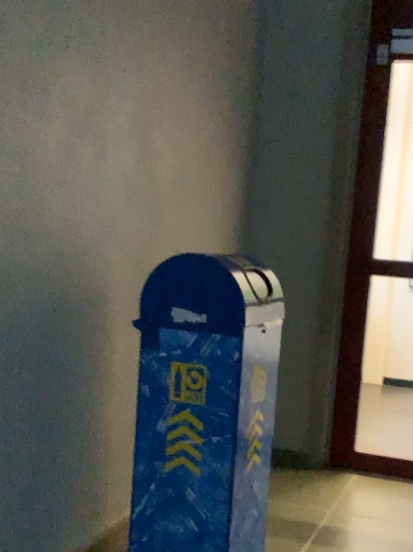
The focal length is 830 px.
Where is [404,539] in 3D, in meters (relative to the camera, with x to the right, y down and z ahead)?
(0.78, 1.04, 3.18)

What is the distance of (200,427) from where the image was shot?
2616 millimetres

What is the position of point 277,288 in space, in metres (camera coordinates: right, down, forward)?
(0.25, 0.04, 2.87)

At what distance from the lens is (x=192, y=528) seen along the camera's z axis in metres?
2.64

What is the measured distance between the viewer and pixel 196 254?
3508 millimetres

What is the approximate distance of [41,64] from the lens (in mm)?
2401

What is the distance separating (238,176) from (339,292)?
29.9 inches

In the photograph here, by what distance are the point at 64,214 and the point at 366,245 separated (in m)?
1.99

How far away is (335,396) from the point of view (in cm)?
416

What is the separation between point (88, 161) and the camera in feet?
8.81

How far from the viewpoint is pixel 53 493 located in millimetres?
2641

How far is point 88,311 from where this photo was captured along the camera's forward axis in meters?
2.77

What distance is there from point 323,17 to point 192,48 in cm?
103

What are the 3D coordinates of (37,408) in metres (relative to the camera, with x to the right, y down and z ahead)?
(-0.51, 0.40, 2.53)

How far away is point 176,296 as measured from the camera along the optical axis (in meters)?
2.64
